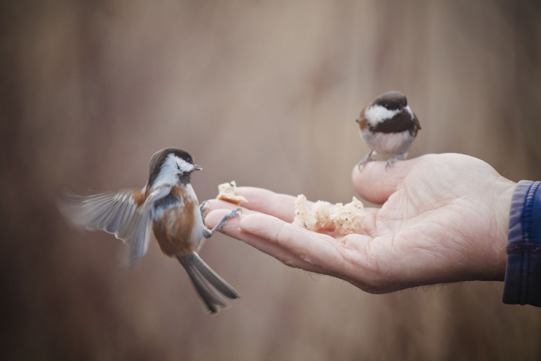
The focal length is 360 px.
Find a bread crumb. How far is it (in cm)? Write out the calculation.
Pixel: (330, 216)
Opposite edges: (295, 213), (364, 218)
Apparent size = √((364 - 295)² + (218 - 213)²) = 69 px
Physical size ≈ 4.6 cm
Depth = focal length · physical size / apparent size = 360 · 4.6 / 69 = 24.0 cm
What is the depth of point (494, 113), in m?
0.324
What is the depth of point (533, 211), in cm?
16.1
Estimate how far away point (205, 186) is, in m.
0.342
